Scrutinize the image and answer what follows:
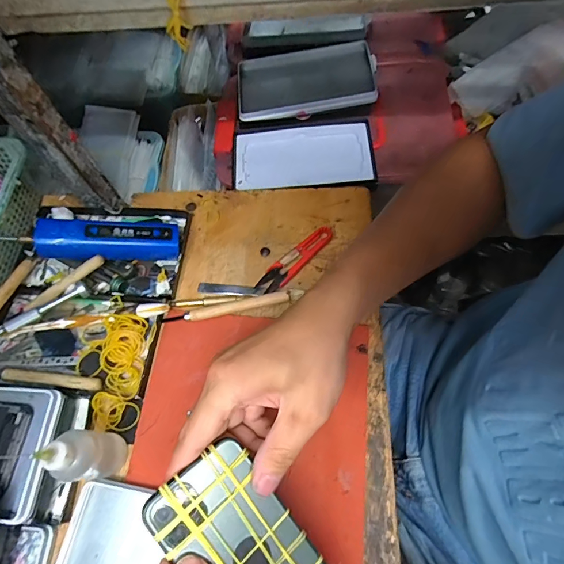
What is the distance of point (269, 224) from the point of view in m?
0.429

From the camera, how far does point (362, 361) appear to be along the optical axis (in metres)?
0.359

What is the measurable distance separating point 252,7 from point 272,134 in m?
0.226

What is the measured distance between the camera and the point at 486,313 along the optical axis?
0.465 metres

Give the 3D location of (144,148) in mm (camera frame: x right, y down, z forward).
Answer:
(-220, -212, 611)

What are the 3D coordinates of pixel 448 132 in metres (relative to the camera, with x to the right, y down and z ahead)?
(0.217, -0.196, 0.502)

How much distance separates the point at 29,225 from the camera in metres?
0.428

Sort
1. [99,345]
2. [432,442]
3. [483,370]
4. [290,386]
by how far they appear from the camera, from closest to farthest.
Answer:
[290,386]
[483,370]
[99,345]
[432,442]

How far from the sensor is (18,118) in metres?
0.320

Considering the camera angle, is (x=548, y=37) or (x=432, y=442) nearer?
(x=432, y=442)

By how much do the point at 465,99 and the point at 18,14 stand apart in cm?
54.2

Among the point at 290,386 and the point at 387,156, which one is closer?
the point at 290,386

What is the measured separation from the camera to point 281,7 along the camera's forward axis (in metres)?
0.269

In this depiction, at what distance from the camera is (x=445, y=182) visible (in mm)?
319

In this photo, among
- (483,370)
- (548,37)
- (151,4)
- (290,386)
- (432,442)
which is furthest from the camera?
(548,37)

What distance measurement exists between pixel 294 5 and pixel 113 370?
1.109 ft

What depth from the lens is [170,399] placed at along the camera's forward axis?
35.9 centimetres

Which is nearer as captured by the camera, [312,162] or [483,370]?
[483,370]

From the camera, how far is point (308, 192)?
44.6cm

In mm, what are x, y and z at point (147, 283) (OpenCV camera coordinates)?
(-144, 2, 410)

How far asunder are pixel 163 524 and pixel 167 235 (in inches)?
10.13

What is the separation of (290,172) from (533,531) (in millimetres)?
419

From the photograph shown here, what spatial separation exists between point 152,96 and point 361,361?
22.77 inches
